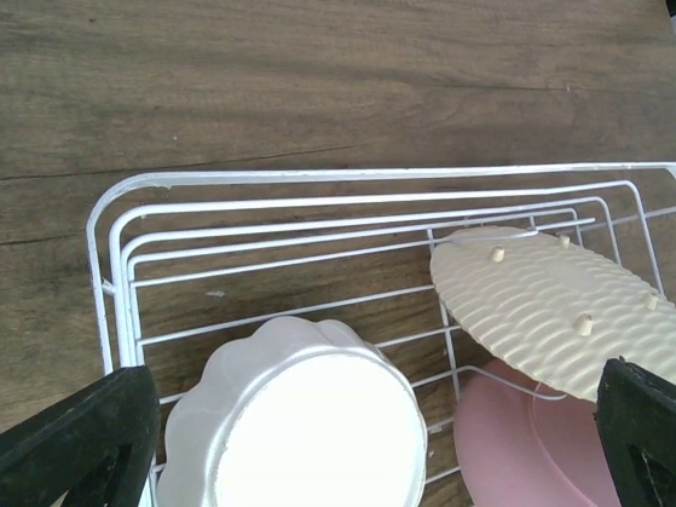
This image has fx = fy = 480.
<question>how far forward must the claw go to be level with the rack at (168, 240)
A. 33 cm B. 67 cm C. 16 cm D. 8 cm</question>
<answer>C</answer>
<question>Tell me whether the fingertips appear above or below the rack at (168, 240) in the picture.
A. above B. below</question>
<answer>B</answer>
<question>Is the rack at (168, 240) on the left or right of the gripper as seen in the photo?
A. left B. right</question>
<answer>A</answer>
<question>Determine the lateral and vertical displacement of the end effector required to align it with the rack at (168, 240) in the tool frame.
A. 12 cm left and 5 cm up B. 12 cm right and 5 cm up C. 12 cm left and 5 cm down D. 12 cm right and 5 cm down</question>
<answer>C</answer>
